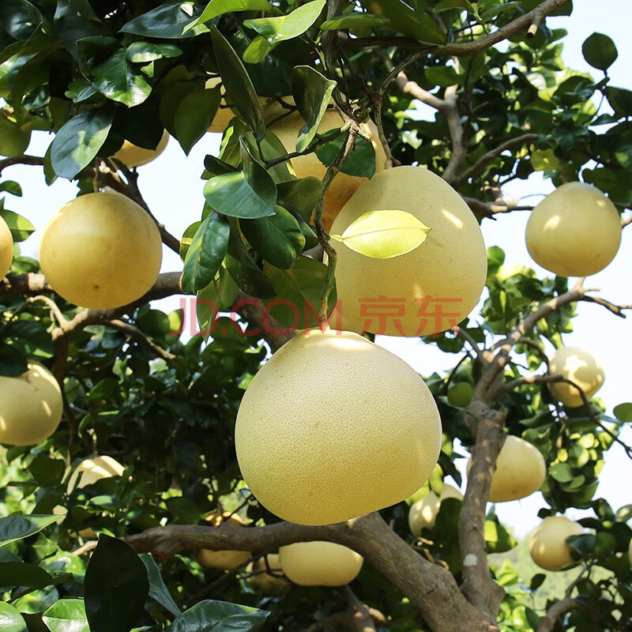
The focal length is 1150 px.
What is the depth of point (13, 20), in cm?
118.8
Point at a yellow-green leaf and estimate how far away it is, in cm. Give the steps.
Location: (384, 234)
Opposite edges: (332, 238), (430, 230)
Size in the image = sqrt((430 - 332)**2 + (238 - 230)**2) = 98 px
Physical size ~ 8.1 cm
Depth = focal length * physical size / size in the image = 1150 * 8.1 / 98 = 95.1 cm
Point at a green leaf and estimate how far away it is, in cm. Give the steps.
Location: (238, 84)
Opposite edges: (212, 28), (262, 137)
Size in the image = sqrt((262 - 212)**2 + (137 - 28)**2) = 120 px
Physical size ~ 10.1 cm
Depth = focal length * physical size / size in the image = 1150 * 10.1 / 120 = 96.8 cm
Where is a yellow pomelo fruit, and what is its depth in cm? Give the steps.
Location: (336, 429)
Opposite edges: (236, 449), (437, 410)
Size in the image = sqrt((437 - 236)**2 + (449 - 410)**2) = 205 px
Physical size ~ 17.2 cm
Depth = focal length * physical size / size in the image = 1150 * 17.2 / 205 = 96.5 cm
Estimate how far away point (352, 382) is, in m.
0.965
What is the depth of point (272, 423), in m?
0.965
